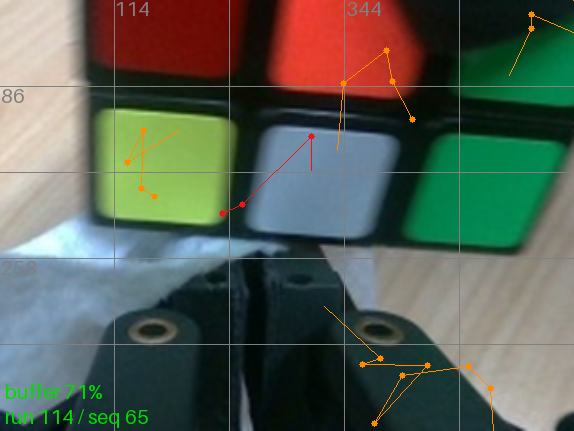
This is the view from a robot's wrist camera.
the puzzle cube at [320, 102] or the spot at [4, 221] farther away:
the spot at [4, 221]
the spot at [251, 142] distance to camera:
10 centimeters
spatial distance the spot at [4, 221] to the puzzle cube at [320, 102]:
11 centimeters
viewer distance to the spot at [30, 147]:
18 centimeters
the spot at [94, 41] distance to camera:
9 centimeters
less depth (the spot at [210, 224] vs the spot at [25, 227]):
the spot at [210, 224]
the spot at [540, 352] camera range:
16 centimeters
